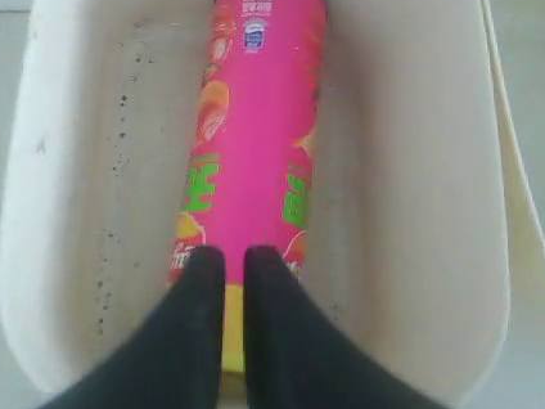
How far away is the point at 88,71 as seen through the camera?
314 millimetres

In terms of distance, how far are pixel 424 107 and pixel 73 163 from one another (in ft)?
0.53

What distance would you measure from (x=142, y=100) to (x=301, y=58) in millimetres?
109

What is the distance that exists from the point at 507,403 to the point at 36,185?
284 mm

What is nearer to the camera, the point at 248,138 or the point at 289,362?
the point at 289,362

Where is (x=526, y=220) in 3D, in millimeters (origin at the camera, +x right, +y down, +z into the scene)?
(96, 6, 247)

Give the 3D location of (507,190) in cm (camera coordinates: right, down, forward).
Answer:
(9.2, -0.6, 25.5)

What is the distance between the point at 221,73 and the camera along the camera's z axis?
327 millimetres

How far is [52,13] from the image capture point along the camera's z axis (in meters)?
0.26

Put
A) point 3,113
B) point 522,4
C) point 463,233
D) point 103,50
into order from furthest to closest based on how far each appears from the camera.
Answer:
point 522,4, point 3,113, point 103,50, point 463,233

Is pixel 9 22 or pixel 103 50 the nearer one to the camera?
pixel 103 50

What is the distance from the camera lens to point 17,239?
22.2 centimetres

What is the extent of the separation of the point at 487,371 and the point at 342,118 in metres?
0.21

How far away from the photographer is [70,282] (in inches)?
10.47

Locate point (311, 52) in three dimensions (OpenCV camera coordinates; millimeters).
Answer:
(21, -83, 339)

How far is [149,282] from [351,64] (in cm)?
17.4

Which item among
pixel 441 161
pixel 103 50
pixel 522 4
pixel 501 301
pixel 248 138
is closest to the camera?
pixel 501 301

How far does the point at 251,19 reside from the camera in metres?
0.33

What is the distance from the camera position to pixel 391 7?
1.037 ft

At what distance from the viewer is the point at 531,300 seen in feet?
0.85

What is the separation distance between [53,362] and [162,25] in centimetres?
24.6

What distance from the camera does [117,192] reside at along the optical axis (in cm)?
36.6

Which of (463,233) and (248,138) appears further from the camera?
(248,138)
